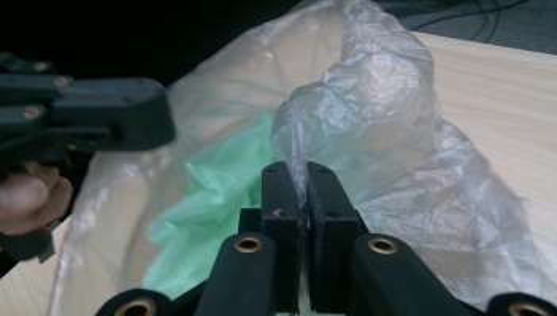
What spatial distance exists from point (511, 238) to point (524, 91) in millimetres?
166

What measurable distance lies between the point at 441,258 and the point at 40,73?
0.27 meters

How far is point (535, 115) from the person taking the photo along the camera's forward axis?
33.2cm

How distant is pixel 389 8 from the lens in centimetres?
158.5

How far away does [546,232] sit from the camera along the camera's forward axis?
27.0 cm

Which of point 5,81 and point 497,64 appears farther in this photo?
point 497,64

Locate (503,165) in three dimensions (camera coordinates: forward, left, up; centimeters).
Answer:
(31.1, -19.7, -0.7)

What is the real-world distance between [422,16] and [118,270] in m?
1.63

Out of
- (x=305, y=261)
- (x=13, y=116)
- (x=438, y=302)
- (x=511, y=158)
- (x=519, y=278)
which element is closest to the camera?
(x=438, y=302)

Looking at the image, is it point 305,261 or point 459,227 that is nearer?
point 305,261

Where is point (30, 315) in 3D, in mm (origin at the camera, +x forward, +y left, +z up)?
(372, 282, -179)

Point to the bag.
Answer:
(351, 99)

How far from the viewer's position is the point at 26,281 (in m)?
0.41

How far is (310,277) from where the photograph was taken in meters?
0.09

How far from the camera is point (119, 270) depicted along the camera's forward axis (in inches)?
14.06

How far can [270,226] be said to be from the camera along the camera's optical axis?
0.08 m

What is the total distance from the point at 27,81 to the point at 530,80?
42.1 centimetres

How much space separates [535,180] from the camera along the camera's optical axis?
0.30 meters
